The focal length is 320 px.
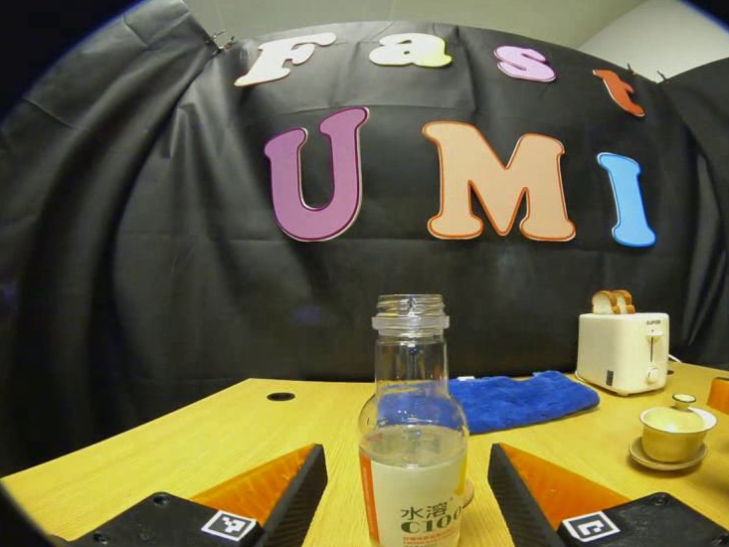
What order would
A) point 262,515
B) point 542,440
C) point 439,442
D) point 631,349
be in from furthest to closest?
point 631,349
point 542,440
point 439,442
point 262,515

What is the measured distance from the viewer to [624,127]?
0.62 m

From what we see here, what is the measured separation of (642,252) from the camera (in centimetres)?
56.6

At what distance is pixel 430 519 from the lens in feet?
0.37

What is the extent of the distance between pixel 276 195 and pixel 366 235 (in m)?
0.22

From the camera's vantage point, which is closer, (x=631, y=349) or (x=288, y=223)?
(x=631, y=349)

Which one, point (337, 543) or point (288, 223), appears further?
point (288, 223)

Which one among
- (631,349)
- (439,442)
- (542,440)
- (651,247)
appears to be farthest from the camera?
(651,247)

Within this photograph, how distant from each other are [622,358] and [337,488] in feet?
1.56

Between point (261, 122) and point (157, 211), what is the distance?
1.132ft

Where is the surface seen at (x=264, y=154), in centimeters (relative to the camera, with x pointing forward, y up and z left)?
(67.7, 31.9, 24.1)

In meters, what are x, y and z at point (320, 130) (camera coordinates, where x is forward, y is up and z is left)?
(0.666, 0.375, 0.110)

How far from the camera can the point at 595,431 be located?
0.853 feet

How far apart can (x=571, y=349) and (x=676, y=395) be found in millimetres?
307

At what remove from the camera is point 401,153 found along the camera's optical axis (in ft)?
2.10

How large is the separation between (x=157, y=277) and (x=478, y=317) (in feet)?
2.38

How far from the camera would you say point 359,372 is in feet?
2.02

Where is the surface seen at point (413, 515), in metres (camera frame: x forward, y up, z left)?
(0.115, -0.137, -0.020)

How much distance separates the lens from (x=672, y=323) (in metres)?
0.51

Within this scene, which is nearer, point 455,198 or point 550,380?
point 550,380

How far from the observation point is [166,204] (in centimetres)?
66.3

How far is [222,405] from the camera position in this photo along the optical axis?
47.3 cm

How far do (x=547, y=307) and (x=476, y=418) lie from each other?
36.8 cm
